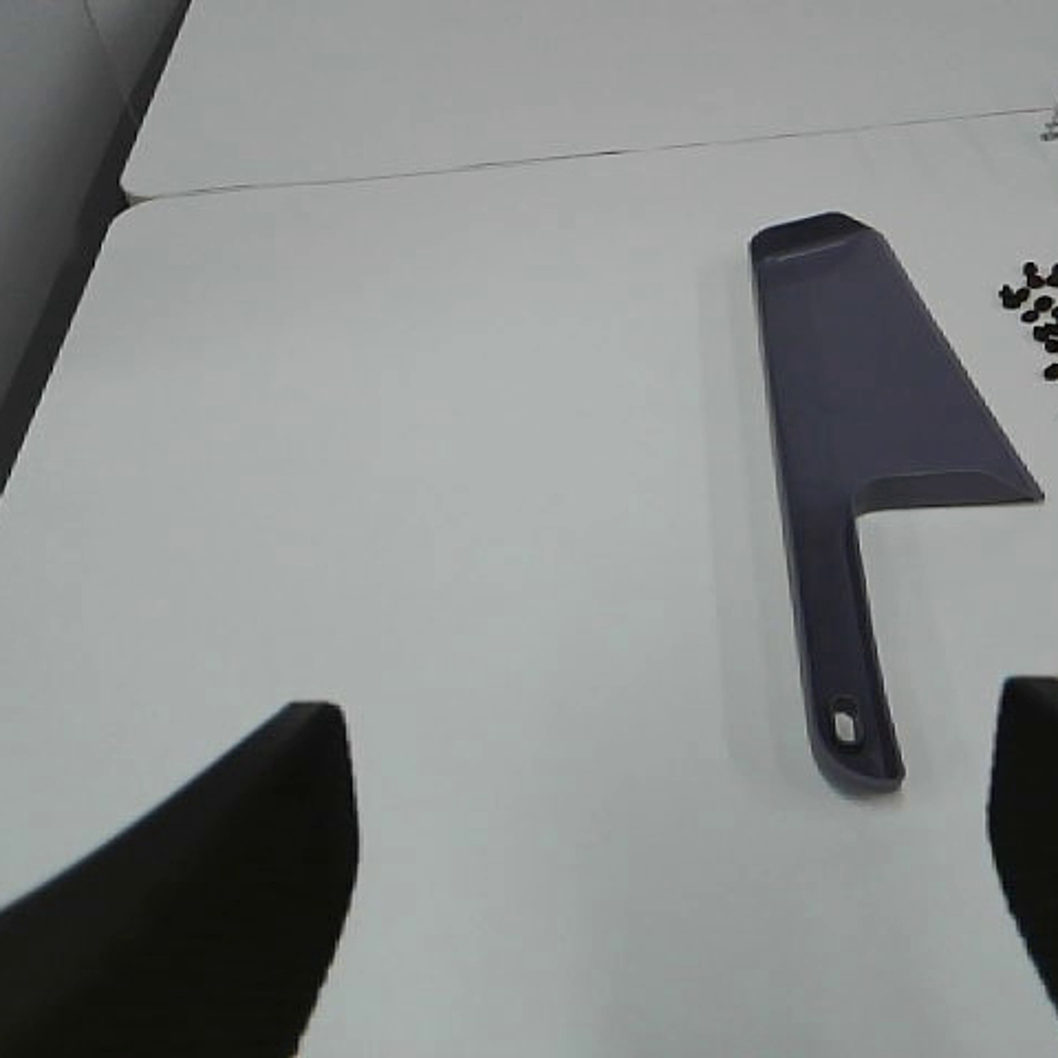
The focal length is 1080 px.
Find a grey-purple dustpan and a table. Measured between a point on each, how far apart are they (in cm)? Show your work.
Grey-purple dustpan: pixel (865, 444), depth: about 47.4 cm
Table: pixel (146, 397), depth: about 51.4 cm
Offset across the image: about 33.1 cm
Depth offset = 51.4 - 47.4 = 4.0 cm
Distance = sqrt(offset across the image^2 + depth offset^2) = sqrt(33.1^2 + 4.0^2) = 33.3 cm
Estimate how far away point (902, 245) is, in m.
0.57
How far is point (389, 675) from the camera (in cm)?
41.0
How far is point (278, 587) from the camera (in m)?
0.44
